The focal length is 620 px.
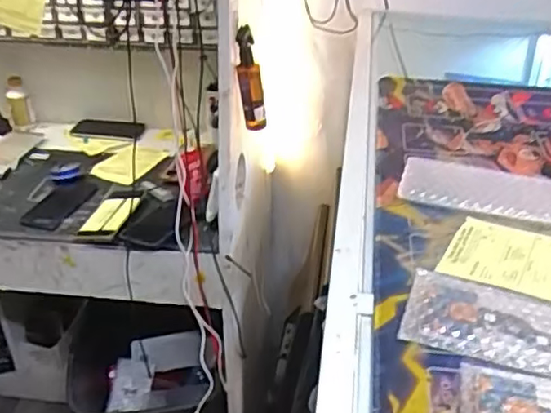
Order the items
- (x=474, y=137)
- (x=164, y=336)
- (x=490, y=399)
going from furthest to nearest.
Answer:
(x=164, y=336) → (x=474, y=137) → (x=490, y=399)

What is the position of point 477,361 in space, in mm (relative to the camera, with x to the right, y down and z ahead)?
(152, 117, 469)

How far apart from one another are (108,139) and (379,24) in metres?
0.61

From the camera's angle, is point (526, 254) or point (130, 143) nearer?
point (526, 254)

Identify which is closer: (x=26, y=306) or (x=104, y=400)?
(x=104, y=400)

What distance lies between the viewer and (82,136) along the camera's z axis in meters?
1.30

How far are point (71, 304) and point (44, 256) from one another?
2.007ft

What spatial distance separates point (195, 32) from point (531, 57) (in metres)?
0.65

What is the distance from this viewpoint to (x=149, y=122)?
1.39 m

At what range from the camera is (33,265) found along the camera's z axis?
108.1 cm

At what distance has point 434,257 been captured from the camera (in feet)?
1.91

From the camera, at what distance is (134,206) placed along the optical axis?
1148 mm

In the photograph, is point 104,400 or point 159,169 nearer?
point 159,169

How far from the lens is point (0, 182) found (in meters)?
1.17

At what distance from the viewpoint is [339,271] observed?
0.57m

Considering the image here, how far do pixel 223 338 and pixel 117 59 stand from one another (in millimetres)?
570

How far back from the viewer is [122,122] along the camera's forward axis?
138.3 centimetres

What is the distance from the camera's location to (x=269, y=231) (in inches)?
58.77

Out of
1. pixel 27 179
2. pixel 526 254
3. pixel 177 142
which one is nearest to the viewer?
pixel 526 254

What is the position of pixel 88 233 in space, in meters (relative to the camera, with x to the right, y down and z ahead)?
(-0.312, 0.046, 1.047)

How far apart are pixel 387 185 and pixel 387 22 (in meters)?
0.71

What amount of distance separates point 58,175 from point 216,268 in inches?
14.52

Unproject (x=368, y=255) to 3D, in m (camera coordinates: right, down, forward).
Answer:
(0.088, 0.046, 0.589)
